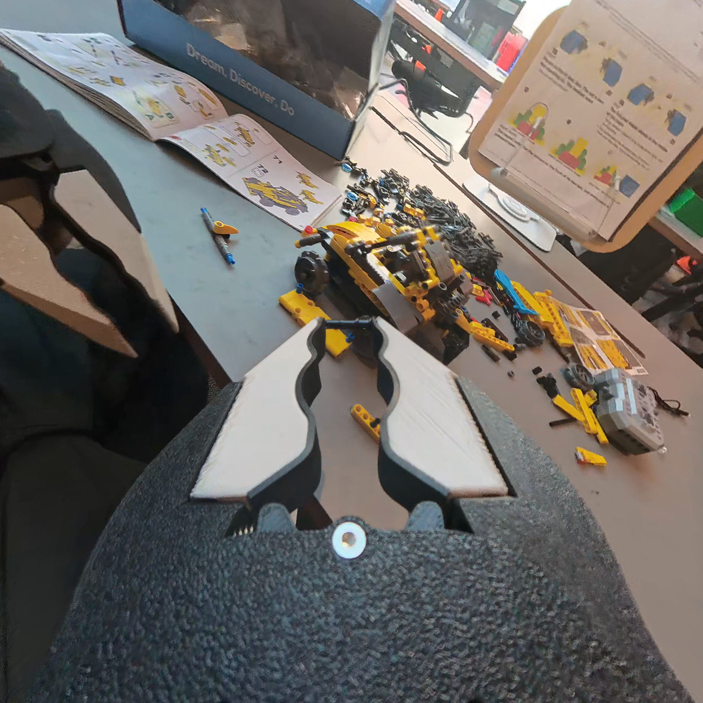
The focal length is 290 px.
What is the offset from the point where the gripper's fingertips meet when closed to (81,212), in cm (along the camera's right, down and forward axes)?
(-15.2, -6.4, 1.4)

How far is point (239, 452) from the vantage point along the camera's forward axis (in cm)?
7.2

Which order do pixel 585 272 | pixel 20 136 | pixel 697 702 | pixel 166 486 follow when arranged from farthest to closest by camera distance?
pixel 585 272, pixel 697 702, pixel 20 136, pixel 166 486

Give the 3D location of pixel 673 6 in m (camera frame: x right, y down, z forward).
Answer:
(0.471, -0.504, 0.431)

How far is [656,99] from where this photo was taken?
0.46 meters

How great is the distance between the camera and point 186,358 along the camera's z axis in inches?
16.09

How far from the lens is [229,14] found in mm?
388

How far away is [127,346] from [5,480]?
14.4 cm

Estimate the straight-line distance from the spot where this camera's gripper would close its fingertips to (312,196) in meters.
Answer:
0.29

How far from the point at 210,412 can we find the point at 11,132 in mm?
193

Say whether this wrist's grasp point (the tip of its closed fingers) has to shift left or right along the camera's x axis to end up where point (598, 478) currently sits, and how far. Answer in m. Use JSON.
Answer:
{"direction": "right", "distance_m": 0.253}

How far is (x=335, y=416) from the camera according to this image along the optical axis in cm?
22.5

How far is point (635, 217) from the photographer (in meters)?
0.51

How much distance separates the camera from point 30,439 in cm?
22.9

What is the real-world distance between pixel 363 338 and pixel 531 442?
18.4cm

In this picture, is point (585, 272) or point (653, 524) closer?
point (653, 524)

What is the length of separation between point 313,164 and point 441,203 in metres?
0.22

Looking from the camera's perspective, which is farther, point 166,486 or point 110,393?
point 110,393

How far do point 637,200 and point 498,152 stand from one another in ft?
0.83

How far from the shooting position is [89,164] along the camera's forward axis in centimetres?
17.2

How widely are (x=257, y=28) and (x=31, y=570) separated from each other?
61.0 centimetres

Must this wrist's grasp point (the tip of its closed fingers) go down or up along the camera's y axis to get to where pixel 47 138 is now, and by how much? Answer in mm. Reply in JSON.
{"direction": "up", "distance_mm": 99}

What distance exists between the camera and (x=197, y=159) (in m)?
0.32

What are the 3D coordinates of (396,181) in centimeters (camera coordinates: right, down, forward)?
(7.4, -27.7, 48.1)

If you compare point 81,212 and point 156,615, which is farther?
point 81,212

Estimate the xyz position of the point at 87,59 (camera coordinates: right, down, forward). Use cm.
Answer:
(-29.5, -32.6, 33.0)

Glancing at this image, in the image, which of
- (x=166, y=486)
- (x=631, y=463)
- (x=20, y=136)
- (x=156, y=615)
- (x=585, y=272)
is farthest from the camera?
(x=585, y=272)
